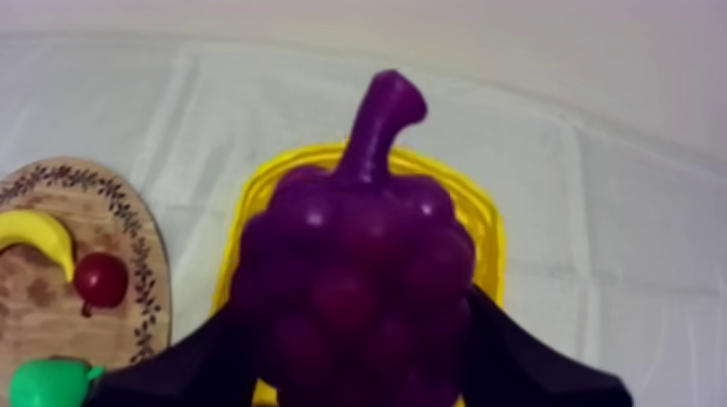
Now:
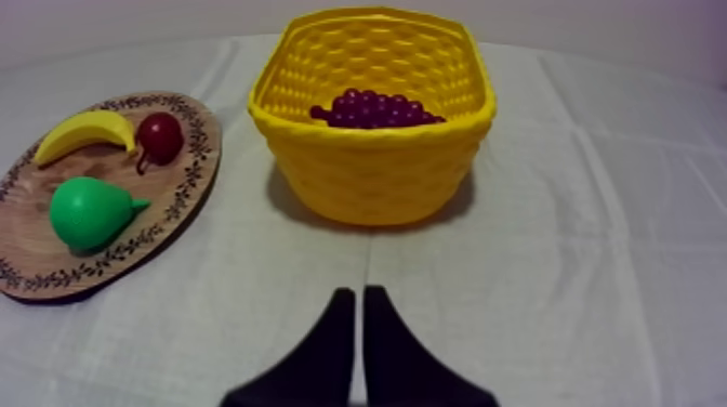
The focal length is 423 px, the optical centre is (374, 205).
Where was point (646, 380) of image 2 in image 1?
out of view
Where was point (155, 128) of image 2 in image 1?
[94, 280]
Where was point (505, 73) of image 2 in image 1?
[535, 170]
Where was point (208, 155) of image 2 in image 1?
[157, 316]
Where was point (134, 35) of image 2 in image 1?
[71, 24]
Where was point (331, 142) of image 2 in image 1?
out of view
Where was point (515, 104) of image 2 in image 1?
[533, 241]
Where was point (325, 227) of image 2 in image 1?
out of view
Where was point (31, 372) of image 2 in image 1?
out of view
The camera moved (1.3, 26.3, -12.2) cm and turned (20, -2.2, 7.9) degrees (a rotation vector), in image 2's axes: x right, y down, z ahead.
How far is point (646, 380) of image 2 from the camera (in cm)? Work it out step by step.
Match in image 1: out of view, so can't triangulate
Depth by eye ≈ 23.9 cm
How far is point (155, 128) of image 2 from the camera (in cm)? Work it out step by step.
Match in image 1: (94, 280)
Lens distortion: too large to triangulate
Depth by eye ≈ 37.0 cm
